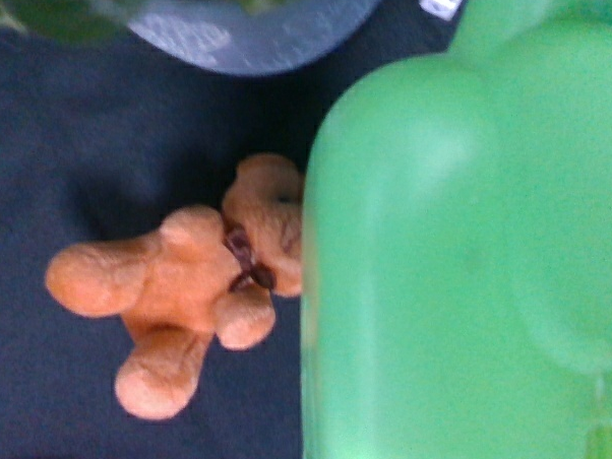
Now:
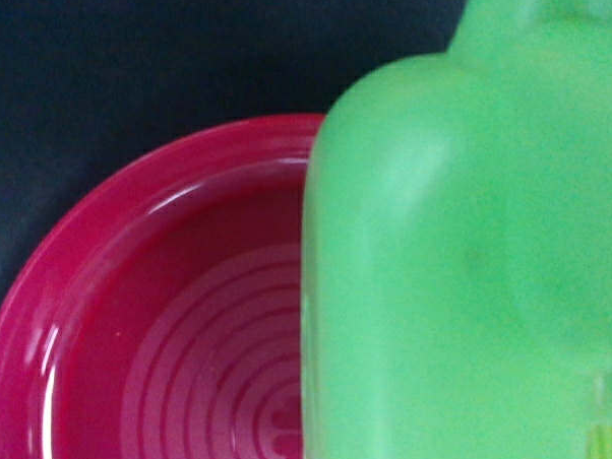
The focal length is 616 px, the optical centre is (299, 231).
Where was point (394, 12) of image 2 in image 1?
[219, 451]
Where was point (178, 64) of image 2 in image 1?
[77, 428]
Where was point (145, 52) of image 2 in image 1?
[60, 413]
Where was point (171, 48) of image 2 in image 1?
[77, 417]
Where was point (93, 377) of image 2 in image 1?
out of view
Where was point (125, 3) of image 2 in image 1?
[60, 379]
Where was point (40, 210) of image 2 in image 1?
out of view
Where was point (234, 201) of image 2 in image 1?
out of view
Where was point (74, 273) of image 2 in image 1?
out of view
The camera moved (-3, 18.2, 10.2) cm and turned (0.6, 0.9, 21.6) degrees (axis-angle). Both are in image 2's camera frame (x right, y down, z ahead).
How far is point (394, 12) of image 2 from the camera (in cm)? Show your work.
Match in image 1: (219, 451)
Lens distortion: small
With the camera's turn undone = (219, 451) rotated by (-0.6, -0.9, -21.6) degrees = (297, 474)
Parallax in y = 474 − 12 = 462 px
Pixels from centre = 474 − 231 = 243 px
Depth = (focal length × move down − pixels from centre × move ahead) ÷ parallax = (616 × 18.2 − 243 × 10.2) ÷ 462 = (11211.2 − 2478.6) ÷ 462 = 8732.6 ÷ 462 = 18.9 cm
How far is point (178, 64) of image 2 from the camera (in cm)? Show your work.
Match in image 1: (77, 428)
Lens distortion: small
With the camera's turn undone = (77, 428) rotated by (-0.6, -0.9, -21.6) degrees = (156, 506)
Parallax in y = 506 − 64 = 442 px
Pixels from centre = 506 − 231 = 275 px
Depth = (focal length × move down − pixels from centre × move ahead) ÷ parallax = (616 × 18.2 − 275 × 10.2) ÷ 442 = (11211.2 − 2805) ÷ 442 = 8406.2 ÷ 442 = 19.0 cm
